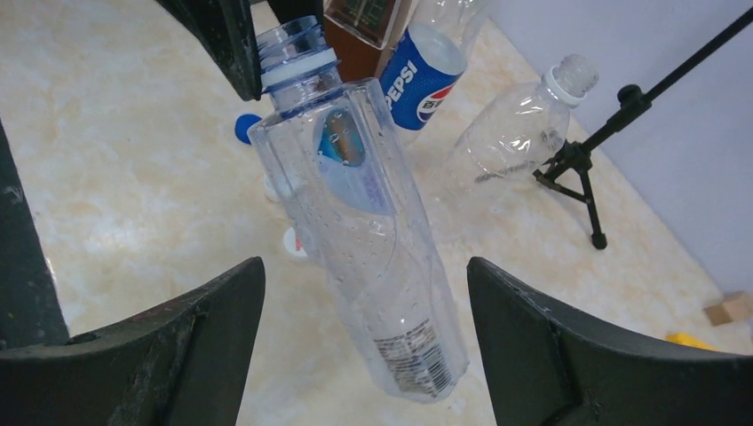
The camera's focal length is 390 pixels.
- Looking through the wrist camera, on which side of the gripper would you not find the logo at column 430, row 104: left or right?
- left
- If the gripper pushed the logo sideways away from itself, which way would the logo slide, left or right, from the camera's view?
- right
